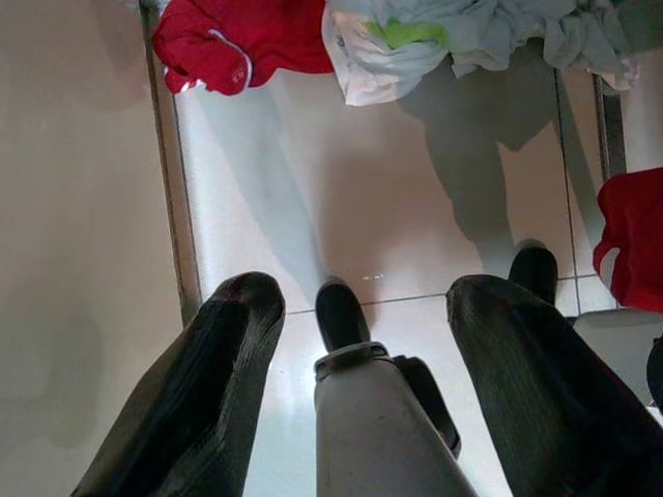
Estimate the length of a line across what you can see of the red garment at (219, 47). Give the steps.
Actual size ≈ 21.5 cm
Opposite edges: (154, 47), (323, 47)
Size in the image = 323 - 154 = 169 px
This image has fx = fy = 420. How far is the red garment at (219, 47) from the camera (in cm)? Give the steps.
Depth = focal length · actual size / size in the image = 420 · 21.5 / 169 = 53.4 cm
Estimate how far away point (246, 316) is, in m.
0.075
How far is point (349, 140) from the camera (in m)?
0.599
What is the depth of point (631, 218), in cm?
31.3
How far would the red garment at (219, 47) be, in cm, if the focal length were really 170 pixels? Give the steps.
Depth = focal length · actual size / size in the image = 170 · 21.5 / 169 = 21.6 cm
